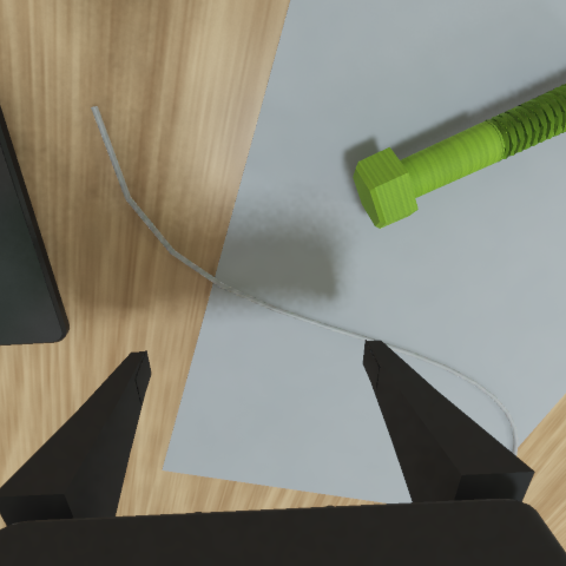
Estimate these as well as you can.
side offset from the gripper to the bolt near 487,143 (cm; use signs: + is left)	-10.0
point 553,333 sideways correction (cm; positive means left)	-19.4
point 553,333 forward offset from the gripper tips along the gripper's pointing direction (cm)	5.2
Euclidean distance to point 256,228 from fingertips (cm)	6.8
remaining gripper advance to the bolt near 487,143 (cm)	2.3
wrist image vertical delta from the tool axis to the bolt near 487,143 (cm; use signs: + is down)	-9.5
